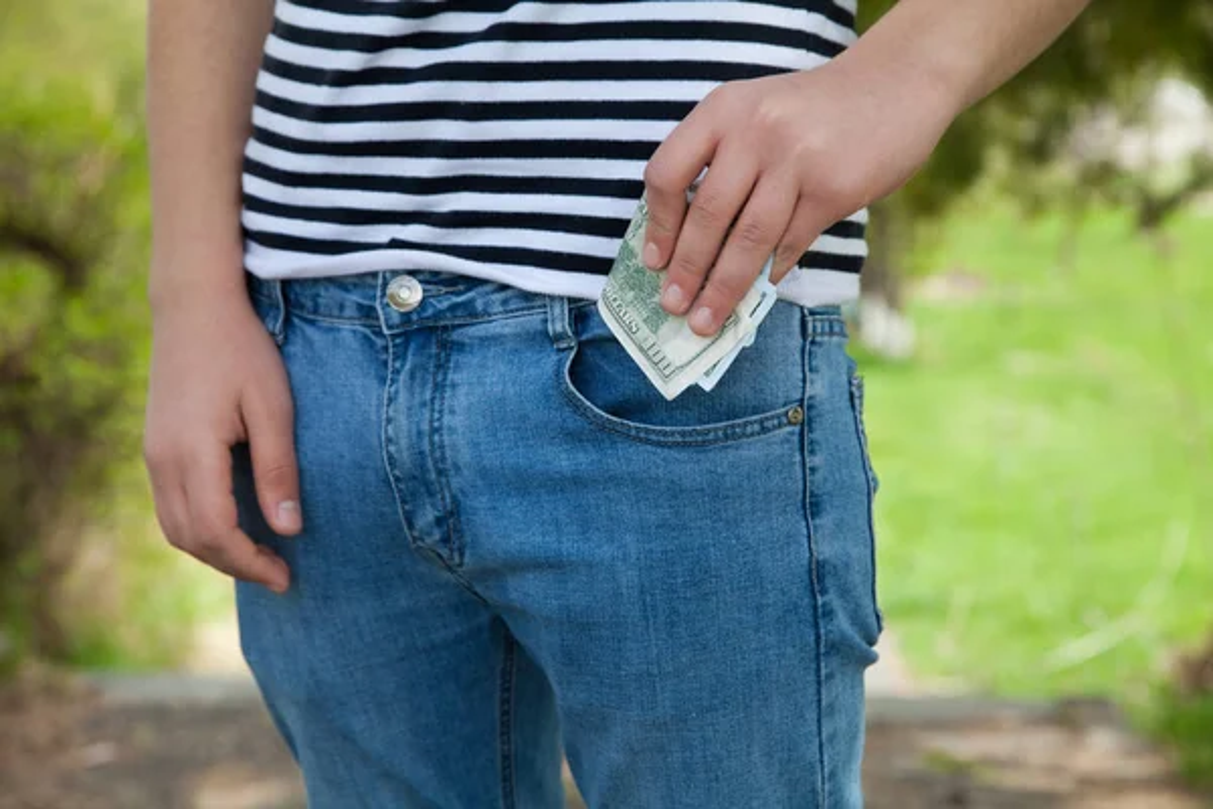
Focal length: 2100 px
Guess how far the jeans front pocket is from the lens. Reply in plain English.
Roughly 1163 mm from the viewpoint.
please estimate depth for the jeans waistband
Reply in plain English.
Roughly 1205 mm.
